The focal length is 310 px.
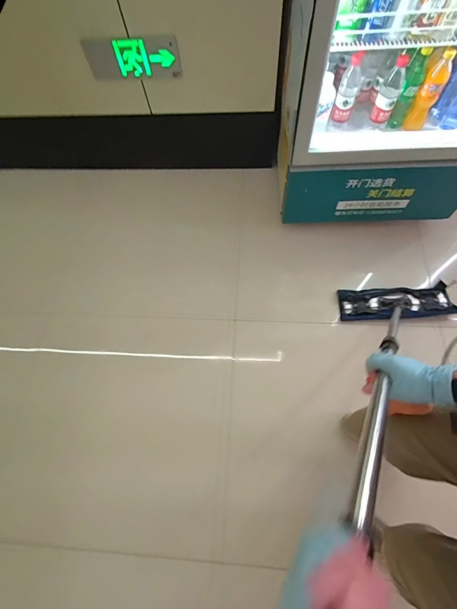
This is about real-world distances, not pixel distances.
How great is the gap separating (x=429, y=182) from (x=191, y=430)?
1345mm

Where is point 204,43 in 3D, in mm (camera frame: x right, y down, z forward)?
(-90, -985, 1164)

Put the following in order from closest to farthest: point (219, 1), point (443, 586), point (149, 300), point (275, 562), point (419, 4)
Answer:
point (443, 586) < point (419, 4) < point (275, 562) < point (219, 1) < point (149, 300)

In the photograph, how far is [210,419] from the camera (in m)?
1.25

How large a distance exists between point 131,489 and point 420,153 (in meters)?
1.59

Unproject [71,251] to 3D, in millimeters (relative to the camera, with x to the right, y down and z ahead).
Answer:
(-775, -262, 1520)

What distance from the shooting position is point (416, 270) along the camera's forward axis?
1758 mm

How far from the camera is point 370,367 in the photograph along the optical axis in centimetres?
57.6

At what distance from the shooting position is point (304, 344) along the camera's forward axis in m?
1.28

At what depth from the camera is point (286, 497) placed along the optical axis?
105.4cm

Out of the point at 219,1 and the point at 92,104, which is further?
the point at 92,104

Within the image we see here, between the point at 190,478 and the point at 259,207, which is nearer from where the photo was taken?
the point at 190,478

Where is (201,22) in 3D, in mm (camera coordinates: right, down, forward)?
(-95, -1010, 1108)

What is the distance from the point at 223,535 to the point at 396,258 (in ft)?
5.17

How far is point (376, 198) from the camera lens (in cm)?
123.8

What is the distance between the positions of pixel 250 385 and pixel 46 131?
5.663 ft

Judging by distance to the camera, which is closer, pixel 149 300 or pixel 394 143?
pixel 394 143

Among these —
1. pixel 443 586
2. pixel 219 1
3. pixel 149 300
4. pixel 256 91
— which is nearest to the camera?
pixel 443 586

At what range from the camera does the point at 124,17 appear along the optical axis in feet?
3.52

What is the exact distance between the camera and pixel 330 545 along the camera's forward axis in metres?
0.22

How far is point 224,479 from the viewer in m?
1.09

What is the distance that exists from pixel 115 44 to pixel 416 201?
4.283 feet

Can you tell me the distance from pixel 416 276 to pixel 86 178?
1841mm
